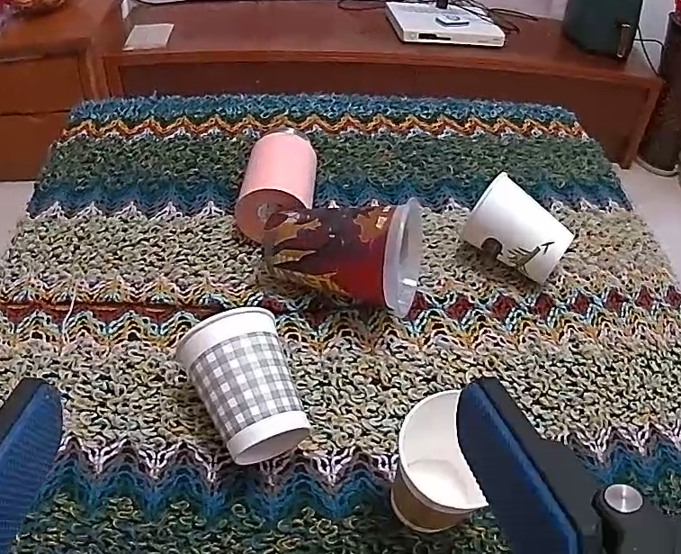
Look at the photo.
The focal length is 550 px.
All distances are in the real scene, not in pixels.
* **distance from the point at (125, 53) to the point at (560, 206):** 123 cm
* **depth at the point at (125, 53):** 132 cm
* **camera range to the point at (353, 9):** 158 cm
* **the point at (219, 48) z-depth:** 135 cm
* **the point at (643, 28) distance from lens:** 163 cm
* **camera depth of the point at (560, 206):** 55 cm
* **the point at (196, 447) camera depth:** 35 cm
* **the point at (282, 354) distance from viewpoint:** 35 cm
